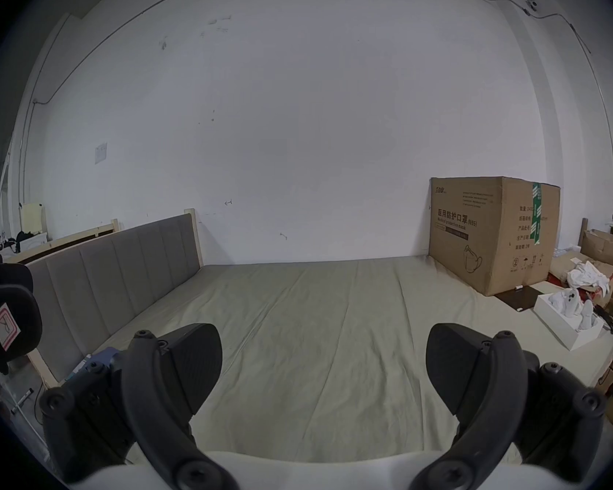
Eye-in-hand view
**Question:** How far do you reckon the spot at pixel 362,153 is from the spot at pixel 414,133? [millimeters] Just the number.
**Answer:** 356

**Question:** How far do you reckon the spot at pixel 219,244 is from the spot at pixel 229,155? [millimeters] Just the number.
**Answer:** 570

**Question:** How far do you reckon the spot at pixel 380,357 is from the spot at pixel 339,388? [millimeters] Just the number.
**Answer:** 145

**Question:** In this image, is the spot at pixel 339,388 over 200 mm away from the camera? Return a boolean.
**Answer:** True

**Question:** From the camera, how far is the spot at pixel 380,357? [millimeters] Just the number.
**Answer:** 478

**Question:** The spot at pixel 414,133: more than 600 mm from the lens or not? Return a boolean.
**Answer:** True

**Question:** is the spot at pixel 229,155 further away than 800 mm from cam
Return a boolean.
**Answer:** True

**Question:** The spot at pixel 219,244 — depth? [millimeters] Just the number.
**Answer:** 1296

